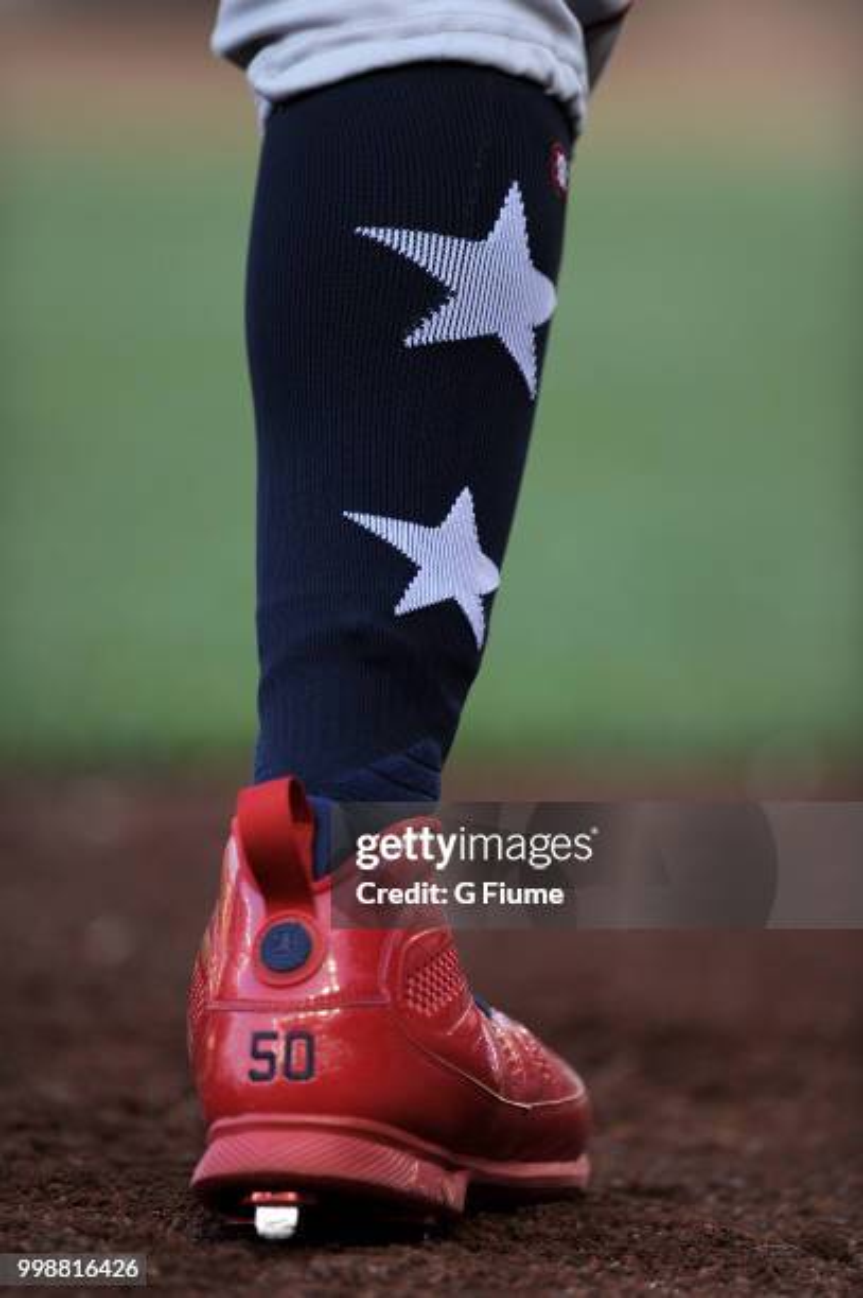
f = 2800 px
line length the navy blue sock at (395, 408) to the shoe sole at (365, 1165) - 0.285 m
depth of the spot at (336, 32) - 1.071 m
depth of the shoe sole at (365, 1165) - 1.017 m
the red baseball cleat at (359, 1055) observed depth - 1.033 m
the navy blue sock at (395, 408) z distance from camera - 1.069 m
